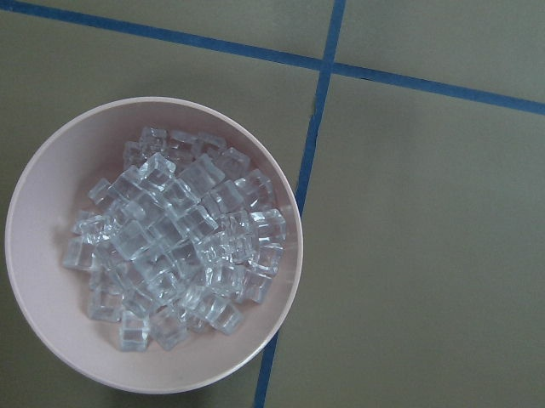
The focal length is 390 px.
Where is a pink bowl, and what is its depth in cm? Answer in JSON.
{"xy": [82, 153], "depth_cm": 29.2}
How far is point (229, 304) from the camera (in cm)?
31.4
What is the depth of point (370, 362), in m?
0.363
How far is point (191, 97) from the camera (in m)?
0.356
